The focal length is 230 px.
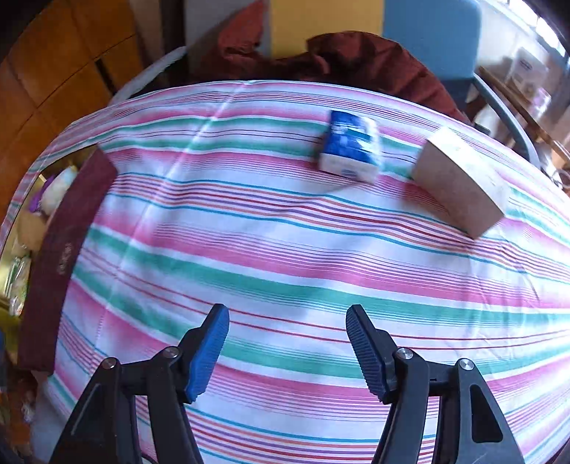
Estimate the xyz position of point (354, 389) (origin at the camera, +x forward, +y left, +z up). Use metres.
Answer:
(0.113, -0.045, -0.099)

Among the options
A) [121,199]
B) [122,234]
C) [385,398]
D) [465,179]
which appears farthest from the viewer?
[121,199]

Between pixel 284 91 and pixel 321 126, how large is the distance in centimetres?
10.4

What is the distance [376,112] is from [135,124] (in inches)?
14.38

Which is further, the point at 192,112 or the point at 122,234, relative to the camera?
the point at 192,112

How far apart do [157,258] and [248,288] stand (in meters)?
0.083

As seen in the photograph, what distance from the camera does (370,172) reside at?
179 mm

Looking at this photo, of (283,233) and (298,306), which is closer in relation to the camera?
(298,306)

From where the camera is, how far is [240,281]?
15.2 cm

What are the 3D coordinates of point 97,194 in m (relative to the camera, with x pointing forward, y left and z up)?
(0.195, 0.221, 0.049)

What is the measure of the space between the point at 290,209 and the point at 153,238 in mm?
122

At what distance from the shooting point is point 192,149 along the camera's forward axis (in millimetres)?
225

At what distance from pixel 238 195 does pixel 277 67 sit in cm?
47.7

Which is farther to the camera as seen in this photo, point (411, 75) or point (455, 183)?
point (411, 75)

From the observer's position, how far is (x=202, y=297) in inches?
5.74

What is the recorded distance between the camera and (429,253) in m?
0.158

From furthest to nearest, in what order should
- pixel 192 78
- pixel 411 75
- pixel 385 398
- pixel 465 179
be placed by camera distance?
pixel 192 78, pixel 411 75, pixel 465 179, pixel 385 398

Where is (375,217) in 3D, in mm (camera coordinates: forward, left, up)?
(173, -74, 12)

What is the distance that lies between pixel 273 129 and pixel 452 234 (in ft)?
0.691

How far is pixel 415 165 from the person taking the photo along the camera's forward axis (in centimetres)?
18.4

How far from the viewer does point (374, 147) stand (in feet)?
0.592

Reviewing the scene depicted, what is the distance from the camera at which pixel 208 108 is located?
269mm

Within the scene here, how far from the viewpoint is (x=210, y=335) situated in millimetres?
85
